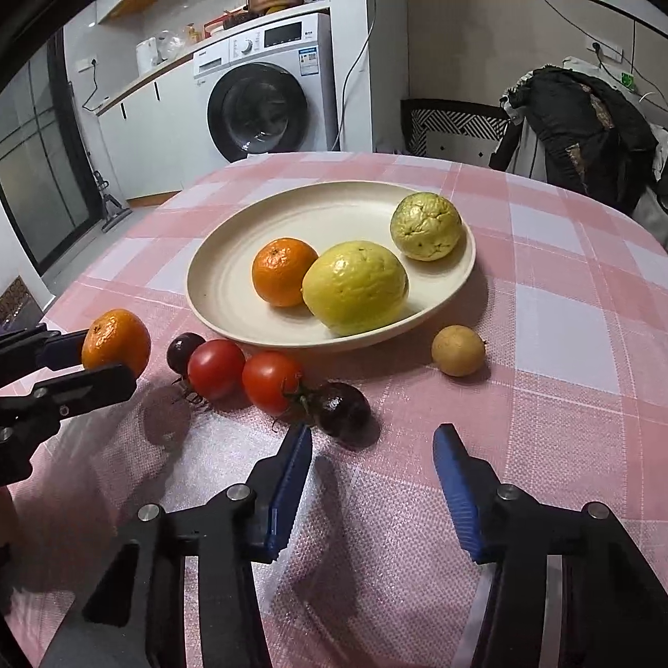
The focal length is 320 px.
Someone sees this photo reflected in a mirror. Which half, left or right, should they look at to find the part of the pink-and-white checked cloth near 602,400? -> Left.
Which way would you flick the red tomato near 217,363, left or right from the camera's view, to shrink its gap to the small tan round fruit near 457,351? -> Right.
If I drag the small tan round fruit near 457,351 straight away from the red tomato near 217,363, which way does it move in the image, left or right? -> Right.
